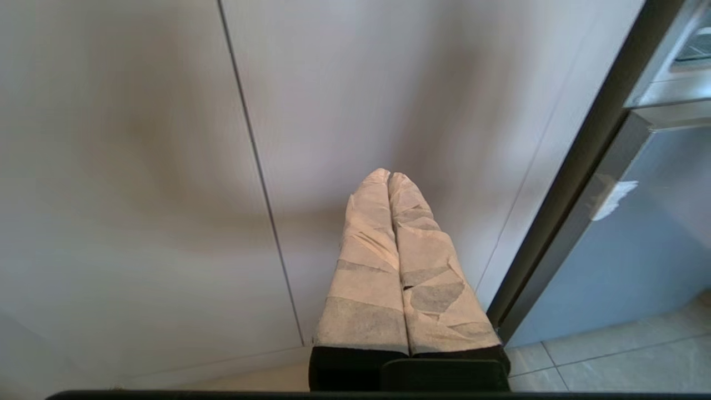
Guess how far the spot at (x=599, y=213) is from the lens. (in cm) It's roughly 60.7 cm from the lens.
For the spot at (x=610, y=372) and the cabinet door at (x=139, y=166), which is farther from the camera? Probably the spot at (x=610, y=372).
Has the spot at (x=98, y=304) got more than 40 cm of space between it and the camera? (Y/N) Y
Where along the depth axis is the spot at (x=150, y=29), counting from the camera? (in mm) The spot at (x=150, y=29) sits about 344 mm away.
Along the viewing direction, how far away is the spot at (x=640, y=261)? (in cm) It's roughly 78.2 cm from the lens.
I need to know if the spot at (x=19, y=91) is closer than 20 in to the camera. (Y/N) Y
